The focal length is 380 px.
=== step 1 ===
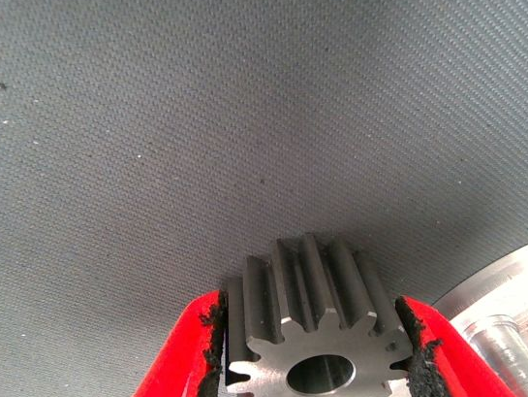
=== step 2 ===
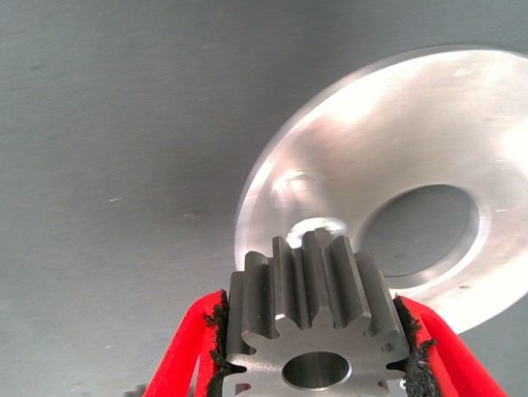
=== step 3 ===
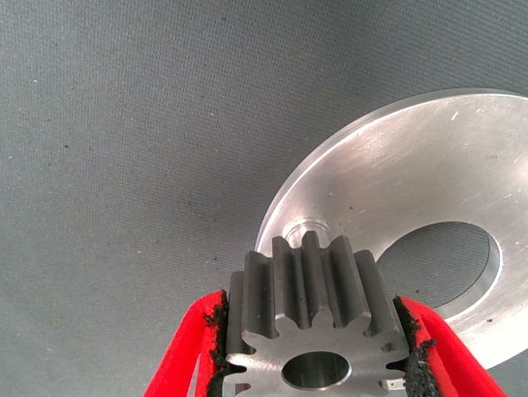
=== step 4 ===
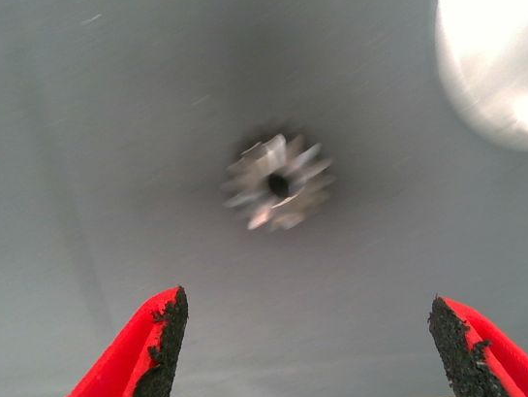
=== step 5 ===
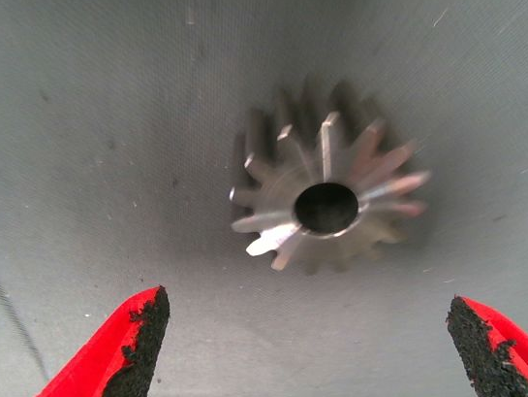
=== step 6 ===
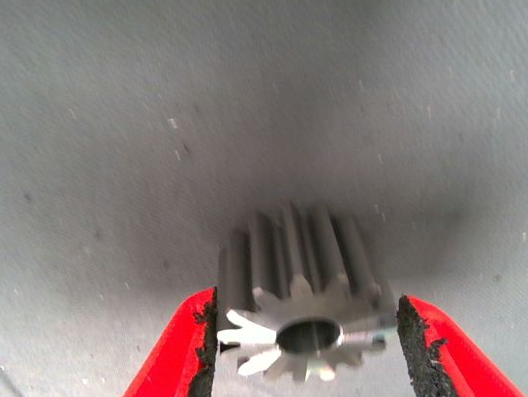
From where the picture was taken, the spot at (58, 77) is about three inches away.
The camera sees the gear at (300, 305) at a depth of three inches.
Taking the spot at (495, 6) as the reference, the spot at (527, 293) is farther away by two inches.
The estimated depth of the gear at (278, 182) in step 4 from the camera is seven inches.
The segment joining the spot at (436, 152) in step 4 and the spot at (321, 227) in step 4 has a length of three inches.
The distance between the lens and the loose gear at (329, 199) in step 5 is three inches.
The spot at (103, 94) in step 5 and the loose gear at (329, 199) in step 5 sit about two inches from each other.
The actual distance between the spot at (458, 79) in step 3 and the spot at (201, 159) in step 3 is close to three inches.
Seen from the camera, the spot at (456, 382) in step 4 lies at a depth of three inches.
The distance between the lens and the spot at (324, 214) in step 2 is five inches.
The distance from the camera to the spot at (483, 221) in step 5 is five inches.
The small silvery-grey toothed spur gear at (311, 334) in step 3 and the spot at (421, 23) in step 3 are three inches apart.
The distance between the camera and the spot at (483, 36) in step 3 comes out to four inches.
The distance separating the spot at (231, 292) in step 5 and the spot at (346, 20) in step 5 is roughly four inches.
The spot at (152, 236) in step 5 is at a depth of five inches.
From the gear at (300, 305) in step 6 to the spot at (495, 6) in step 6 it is three inches.
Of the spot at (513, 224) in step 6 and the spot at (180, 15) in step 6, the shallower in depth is the spot at (180, 15) in step 6.
